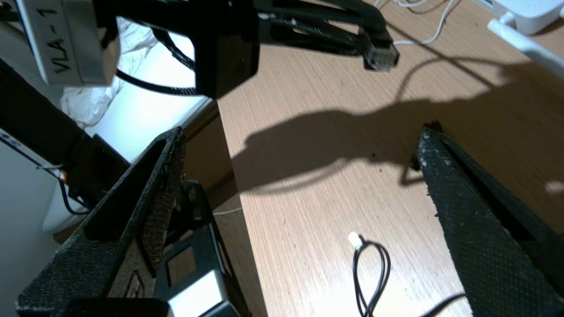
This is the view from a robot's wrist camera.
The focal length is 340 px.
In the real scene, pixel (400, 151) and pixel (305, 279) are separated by 197 mm, point to point.
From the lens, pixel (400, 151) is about 424 mm away.
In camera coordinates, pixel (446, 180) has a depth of 104 mm.
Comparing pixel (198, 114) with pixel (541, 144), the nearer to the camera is pixel (541, 144).
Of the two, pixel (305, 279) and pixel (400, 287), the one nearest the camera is pixel (400, 287).
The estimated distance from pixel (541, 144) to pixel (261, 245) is 352 mm.
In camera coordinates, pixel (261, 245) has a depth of 493 mm.
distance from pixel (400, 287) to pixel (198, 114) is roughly 1175 mm
